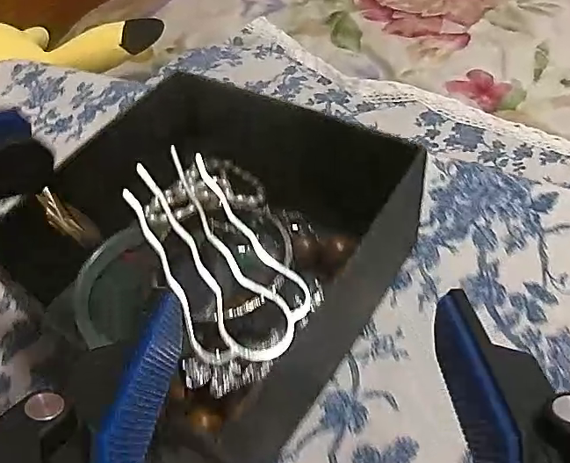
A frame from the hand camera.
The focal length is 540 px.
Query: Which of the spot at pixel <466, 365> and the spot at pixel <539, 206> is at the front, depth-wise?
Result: The spot at pixel <466, 365>
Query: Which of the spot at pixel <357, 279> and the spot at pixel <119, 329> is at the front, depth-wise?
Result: The spot at pixel <357, 279>
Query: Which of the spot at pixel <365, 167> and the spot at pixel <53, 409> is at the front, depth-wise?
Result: The spot at pixel <53, 409>
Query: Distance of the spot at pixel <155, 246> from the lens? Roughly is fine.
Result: Approx. 24 cm
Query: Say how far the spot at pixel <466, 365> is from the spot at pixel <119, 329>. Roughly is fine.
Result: Approx. 17 cm
